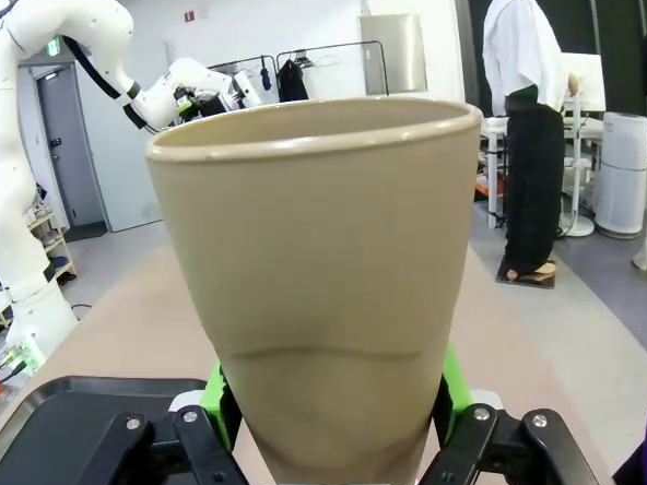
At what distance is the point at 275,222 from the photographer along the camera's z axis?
0.208 ft

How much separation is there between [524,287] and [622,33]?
360.7 cm

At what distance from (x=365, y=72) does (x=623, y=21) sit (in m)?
3.108

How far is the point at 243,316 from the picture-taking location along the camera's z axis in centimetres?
7.7

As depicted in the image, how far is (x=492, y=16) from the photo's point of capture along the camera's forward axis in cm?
168.0

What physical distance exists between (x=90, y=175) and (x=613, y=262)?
5.115 m

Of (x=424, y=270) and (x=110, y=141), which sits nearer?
(x=424, y=270)

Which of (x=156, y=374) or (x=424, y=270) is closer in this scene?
(x=424, y=270)

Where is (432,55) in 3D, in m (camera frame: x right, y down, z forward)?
(1.052, -1.837, 3.486)

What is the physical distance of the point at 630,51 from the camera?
123.40 inches

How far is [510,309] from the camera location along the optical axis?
405mm

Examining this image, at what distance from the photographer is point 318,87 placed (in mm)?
3612

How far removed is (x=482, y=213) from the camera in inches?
116.45

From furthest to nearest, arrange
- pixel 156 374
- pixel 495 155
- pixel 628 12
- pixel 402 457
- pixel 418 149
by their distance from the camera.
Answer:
pixel 628 12 → pixel 495 155 → pixel 156 374 → pixel 402 457 → pixel 418 149

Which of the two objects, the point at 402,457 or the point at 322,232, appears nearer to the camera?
the point at 322,232

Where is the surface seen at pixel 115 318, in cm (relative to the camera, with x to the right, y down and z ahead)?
(-30.0, 10.8, 51.1)

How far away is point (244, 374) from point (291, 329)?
0.023m

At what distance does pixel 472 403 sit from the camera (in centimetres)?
9.9

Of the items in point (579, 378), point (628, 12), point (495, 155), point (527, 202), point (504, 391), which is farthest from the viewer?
point (628, 12)

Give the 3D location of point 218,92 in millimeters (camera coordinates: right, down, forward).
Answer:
(-212, -301, 738)

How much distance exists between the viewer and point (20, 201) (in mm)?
544

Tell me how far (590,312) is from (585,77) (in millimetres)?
1597

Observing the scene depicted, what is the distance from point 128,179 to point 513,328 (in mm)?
4226
